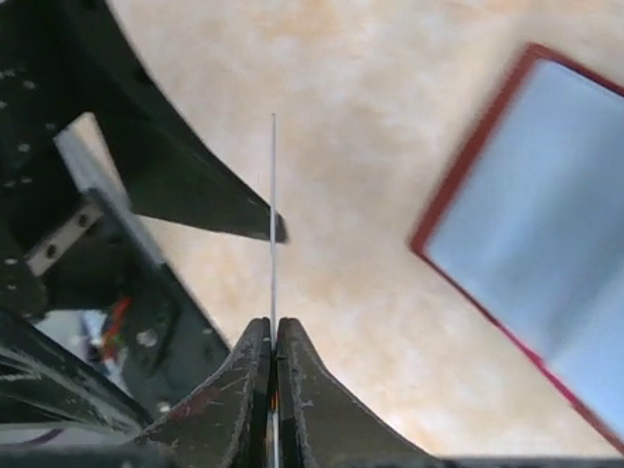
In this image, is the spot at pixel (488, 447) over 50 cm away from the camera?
Nope.
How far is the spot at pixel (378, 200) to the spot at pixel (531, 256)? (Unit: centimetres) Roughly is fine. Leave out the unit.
9
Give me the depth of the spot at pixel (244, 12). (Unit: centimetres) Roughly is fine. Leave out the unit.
41
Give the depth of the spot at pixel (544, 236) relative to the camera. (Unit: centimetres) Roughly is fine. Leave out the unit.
24
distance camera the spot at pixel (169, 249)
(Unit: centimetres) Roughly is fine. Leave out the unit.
47
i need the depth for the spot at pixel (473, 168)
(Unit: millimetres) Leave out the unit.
264
